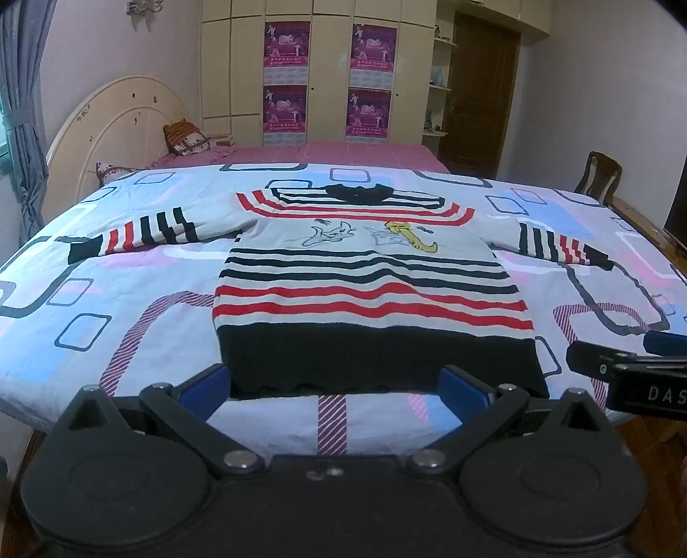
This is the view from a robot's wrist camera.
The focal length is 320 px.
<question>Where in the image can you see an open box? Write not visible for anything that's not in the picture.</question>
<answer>not visible</answer>
<question>At which pixel can you see a pink bed, and how far away, in inches? Write not visible for anything that's not in the picture.</question>
<answer><343, 153>, 74.9 in</answer>
<question>Judging from the image, how far is the spot at pixel <455, 181> from the spot at pixel <506, 70>? (Unit: inches)</question>
<answer>My estimate is 99.1 in.</answer>
<question>From where this photo was taken, how far away is the spot at pixel <378, 431>? (Unit: inches)</question>
<answer>Maybe 9.5 in.</answer>
<question>The spot at pixel <443, 158> vs the quilt near <128, 309>, which is nearer the lens? Write not visible for anything that's not in the picture.</question>
<answer>The quilt near <128, 309>, it seems.</answer>
